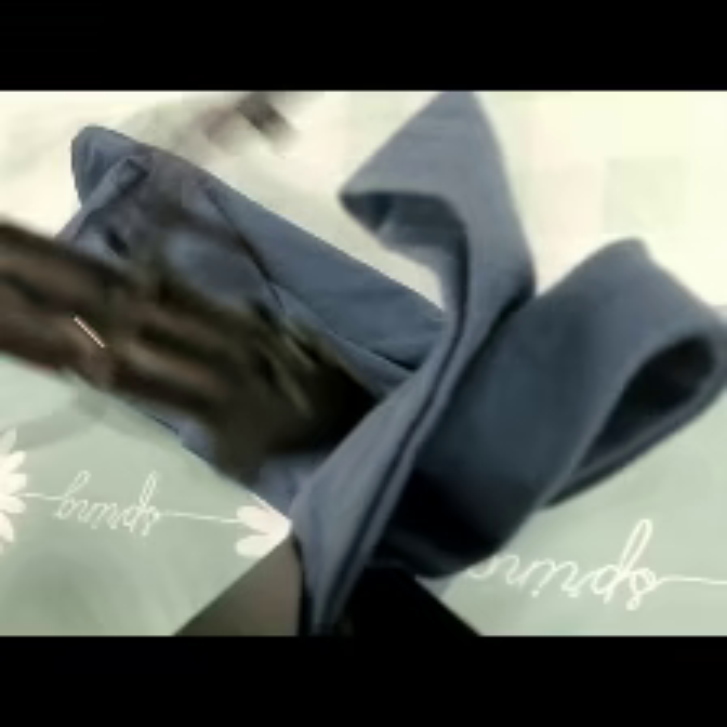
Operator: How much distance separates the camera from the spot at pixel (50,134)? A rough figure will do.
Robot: 59 cm, roughly.
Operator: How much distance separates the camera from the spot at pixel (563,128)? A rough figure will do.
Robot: 41 cm, roughly.
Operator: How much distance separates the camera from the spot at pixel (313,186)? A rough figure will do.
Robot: 48 cm, roughly.
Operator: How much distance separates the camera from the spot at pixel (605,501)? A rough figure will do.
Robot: 39 cm, roughly.
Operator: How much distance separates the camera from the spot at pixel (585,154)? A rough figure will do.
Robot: 40 cm, roughly.
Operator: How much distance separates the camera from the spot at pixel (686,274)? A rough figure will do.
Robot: 38 cm, roughly.
